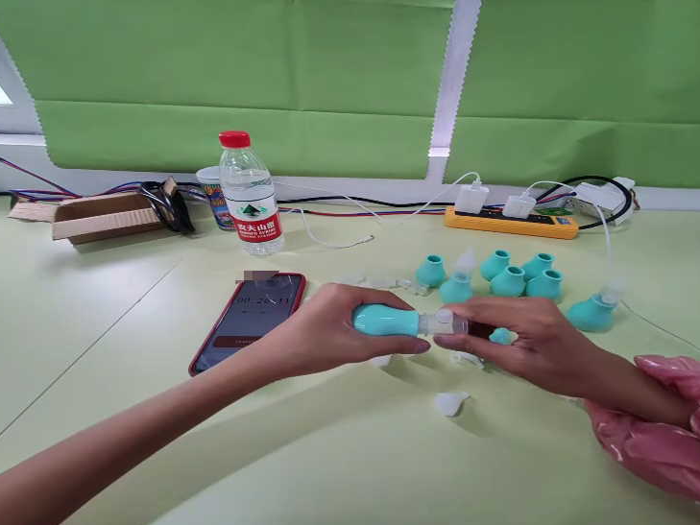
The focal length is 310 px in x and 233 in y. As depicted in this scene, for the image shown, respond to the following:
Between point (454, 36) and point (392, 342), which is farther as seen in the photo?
point (454, 36)

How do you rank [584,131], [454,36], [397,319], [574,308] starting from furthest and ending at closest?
[584,131] > [454,36] > [574,308] > [397,319]

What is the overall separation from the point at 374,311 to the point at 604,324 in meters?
0.283

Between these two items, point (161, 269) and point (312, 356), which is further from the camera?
point (161, 269)

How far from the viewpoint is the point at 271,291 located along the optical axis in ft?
1.282

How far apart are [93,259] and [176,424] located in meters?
0.419

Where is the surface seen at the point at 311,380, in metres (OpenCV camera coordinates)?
(-0.033, 0.140, 0.302)

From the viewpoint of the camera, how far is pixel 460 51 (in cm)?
40.2

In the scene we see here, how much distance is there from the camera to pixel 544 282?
34.9 cm

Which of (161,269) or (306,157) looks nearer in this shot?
(161,269)

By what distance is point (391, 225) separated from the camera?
0.538 metres

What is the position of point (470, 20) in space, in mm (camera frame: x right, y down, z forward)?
(172, -456, 368)

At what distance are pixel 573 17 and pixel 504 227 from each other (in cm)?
39.0

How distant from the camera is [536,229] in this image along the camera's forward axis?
49.8cm

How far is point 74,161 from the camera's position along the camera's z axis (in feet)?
1.889

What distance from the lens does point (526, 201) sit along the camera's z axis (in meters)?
0.487

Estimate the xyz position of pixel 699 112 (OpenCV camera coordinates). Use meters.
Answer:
(0.556, -0.312, 0.410)

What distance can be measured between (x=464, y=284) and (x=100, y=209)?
571 mm

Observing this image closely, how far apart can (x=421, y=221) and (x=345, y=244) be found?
0.528 feet

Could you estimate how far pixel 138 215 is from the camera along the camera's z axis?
499mm

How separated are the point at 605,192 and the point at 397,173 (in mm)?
380

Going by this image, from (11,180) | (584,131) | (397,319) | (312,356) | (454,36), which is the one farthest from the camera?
(11,180)

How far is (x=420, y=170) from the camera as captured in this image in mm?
539
